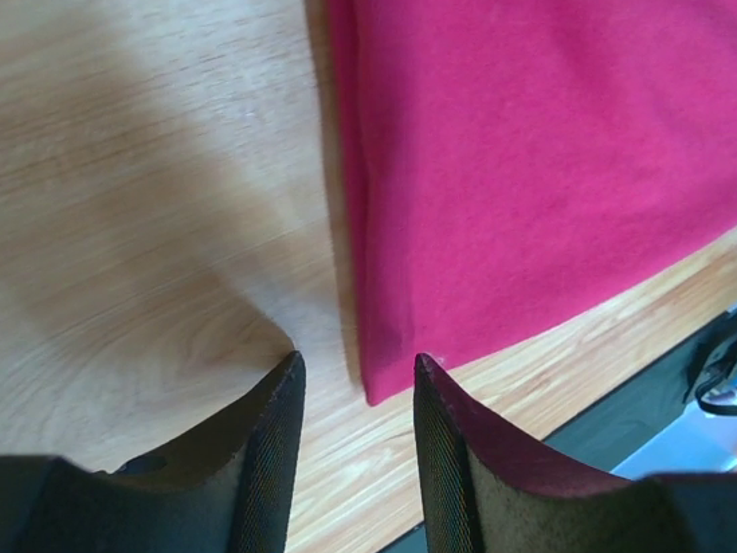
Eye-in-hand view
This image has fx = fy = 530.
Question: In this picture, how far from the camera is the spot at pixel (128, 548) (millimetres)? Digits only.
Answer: 44

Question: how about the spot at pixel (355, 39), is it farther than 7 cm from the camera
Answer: Yep.

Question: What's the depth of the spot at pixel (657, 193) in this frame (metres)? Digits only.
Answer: 0.202

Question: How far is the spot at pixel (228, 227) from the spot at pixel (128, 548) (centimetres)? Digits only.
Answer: 7.9

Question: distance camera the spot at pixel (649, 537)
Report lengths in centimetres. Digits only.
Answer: 3.4

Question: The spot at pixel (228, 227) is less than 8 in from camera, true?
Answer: Yep.

